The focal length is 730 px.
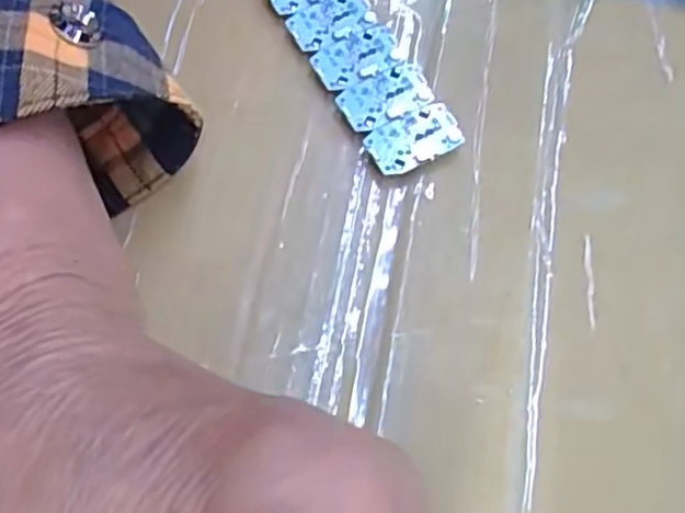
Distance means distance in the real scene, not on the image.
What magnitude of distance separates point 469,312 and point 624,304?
45mm

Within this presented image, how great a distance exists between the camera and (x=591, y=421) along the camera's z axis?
212 millimetres

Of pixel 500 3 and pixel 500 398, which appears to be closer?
pixel 500 398

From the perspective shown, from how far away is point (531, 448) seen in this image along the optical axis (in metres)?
0.208

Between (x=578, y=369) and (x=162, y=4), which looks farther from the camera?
(x=162, y=4)

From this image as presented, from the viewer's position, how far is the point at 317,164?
23.6 cm

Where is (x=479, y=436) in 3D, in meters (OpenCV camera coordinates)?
(0.037, 0.049, 0.206)

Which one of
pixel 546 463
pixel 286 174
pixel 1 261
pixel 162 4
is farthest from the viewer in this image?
pixel 162 4

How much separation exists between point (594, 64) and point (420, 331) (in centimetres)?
11.5

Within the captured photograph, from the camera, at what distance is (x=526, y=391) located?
21.3 centimetres

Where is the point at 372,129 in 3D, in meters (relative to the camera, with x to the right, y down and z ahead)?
(0.009, -0.041, 0.238)

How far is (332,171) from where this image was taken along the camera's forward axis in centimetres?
23.5

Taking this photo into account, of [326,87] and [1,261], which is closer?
[1,261]

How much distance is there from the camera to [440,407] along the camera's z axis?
20.8cm

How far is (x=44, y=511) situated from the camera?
10.9cm

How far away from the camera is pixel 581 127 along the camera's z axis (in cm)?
24.8

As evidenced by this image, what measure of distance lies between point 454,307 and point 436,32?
10.3 centimetres

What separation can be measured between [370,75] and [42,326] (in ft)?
0.481

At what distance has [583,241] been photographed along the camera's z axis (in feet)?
0.758

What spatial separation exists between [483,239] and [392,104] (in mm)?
53

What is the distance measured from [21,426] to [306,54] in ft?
0.558

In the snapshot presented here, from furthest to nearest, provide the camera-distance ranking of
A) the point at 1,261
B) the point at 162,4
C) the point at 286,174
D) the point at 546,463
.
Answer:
the point at 162,4 → the point at 286,174 → the point at 546,463 → the point at 1,261

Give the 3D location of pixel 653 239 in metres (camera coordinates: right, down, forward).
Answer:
(0.093, -0.005, 0.232)
